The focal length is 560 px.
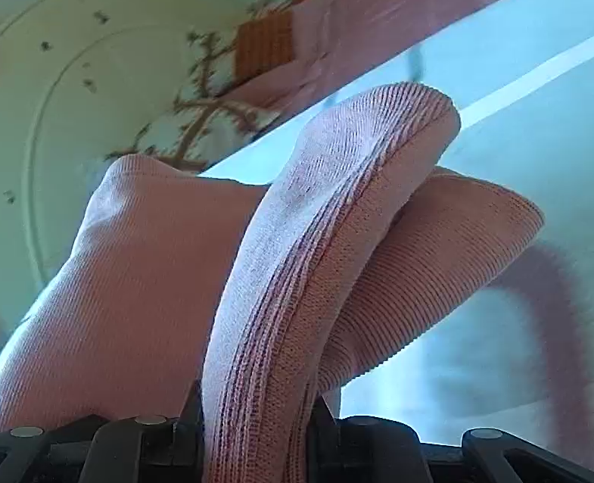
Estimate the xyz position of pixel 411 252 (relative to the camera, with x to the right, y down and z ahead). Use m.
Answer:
(0.027, 0.002, 0.130)

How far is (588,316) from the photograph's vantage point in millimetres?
232

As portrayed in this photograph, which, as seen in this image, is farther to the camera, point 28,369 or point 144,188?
point 144,188

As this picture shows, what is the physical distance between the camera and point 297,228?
0.347ft

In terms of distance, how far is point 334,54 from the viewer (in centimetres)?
144.9

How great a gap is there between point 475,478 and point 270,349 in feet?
0.132

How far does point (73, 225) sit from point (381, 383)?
41.98 inches

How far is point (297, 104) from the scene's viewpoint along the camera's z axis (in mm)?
1360

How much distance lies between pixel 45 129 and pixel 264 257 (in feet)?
4.271

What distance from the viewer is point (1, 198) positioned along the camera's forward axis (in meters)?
1.074

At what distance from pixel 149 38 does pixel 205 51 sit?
190mm

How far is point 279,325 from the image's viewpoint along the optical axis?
0.095 metres

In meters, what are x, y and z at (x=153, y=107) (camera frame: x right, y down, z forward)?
(-0.406, -0.388, 1.558)

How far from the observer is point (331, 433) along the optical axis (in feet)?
0.313

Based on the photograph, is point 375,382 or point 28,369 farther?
point 375,382

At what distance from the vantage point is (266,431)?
0.090 meters

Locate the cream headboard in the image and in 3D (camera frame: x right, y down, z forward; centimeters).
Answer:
(75,99), at (-56.0, -36.7, 133.5)

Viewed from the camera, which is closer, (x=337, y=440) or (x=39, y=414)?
(x=337, y=440)
